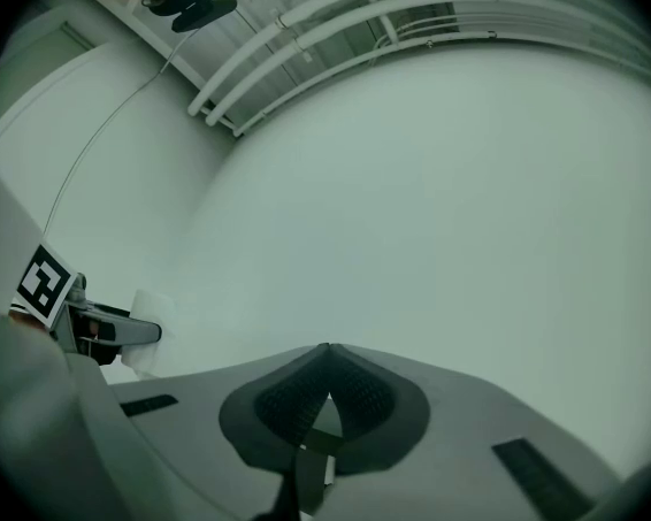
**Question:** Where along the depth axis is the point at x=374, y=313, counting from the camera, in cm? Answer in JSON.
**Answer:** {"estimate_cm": 21.8}

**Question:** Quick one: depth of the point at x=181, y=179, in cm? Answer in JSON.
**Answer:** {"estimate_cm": 103.4}

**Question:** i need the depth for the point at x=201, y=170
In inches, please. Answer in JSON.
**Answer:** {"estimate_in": 46.8}

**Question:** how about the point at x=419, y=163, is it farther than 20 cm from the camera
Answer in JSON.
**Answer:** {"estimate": true}

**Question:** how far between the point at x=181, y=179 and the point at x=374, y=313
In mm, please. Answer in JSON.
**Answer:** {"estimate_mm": 1583}

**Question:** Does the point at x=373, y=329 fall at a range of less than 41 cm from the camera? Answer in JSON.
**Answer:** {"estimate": true}

